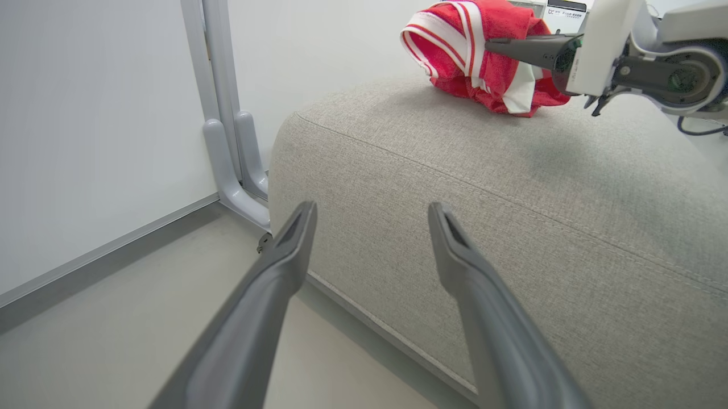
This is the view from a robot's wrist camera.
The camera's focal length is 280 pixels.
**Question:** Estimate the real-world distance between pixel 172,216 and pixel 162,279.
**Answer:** 118 millimetres.

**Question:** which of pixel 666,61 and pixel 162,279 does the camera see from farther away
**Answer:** Pixel 162,279.

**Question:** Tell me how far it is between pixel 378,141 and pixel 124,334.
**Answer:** 472 millimetres.

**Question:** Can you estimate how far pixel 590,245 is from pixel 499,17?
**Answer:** 211 millimetres.

